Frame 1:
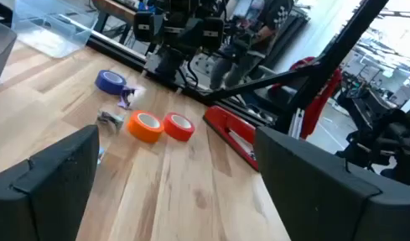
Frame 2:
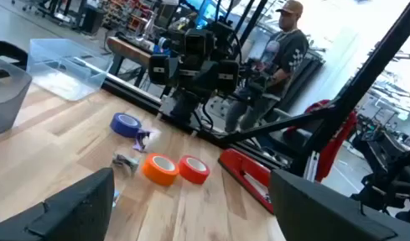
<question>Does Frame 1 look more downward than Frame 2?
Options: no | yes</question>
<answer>yes</answer>
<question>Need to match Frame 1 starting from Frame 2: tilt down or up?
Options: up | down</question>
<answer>down</answer>
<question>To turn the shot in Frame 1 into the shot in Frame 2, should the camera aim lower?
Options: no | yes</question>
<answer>no</answer>
